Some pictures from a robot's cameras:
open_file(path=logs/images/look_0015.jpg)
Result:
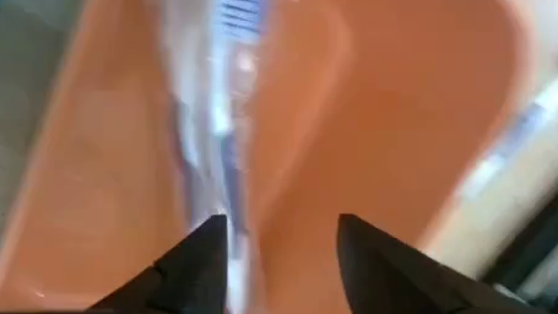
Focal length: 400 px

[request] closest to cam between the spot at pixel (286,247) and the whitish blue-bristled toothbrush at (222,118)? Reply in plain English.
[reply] Between the spot at pixel (286,247) and the whitish blue-bristled toothbrush at (222,118), the lens is nearest to the whitish blue-bristled toothbrush at (222,118).
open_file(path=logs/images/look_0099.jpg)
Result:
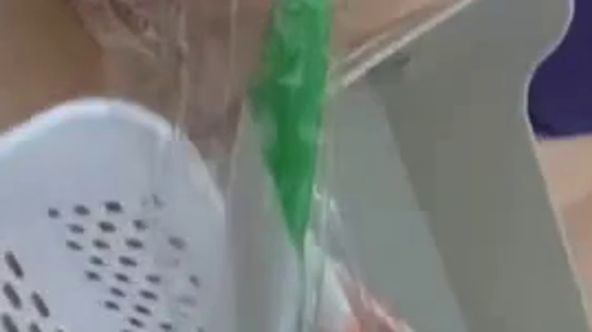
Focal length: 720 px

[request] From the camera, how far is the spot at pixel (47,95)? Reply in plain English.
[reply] The spot at pixel (47,95) has a depth from the camera of 20.8 cm.
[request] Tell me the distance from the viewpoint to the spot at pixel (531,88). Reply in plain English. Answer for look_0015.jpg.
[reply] In camera coordinates, the spot at pixel (531,88) has a depth of 30.3 cm.
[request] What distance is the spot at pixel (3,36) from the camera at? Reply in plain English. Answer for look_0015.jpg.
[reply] The spot at pixel (3,36) appears at a camera distance of 12.2 cm.
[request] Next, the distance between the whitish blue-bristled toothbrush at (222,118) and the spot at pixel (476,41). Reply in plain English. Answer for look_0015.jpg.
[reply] The actual distance between the whitish blue-bristled toothbrush at (222,118) and the spot at pixel (476,41) is close to 9.0 cm.
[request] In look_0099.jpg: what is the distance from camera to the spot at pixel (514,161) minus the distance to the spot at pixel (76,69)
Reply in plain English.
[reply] The distance from the camera to the spot at pixel (514,161) exceeds that to the spot at pixel (76,69) by 6.4 cm.
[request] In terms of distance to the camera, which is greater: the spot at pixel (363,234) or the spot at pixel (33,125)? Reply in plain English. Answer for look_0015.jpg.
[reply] Comparing the spot at pixel (33,125) and the spot at pixel (363,234), the more distant object is the spot at pixel (33,125).
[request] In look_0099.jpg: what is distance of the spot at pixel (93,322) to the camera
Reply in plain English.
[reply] Along the camera's viewing axis, the spot at pixel (93,322) is 19.7 cm out.
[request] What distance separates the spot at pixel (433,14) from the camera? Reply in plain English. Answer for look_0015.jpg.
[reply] Along the camera's viewing axis, the spot at pixel (433,14) is 14.4 cm out.
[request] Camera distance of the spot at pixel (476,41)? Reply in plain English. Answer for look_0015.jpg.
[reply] The spot at pixel (476,41) sits 14.1 cm from the camera.
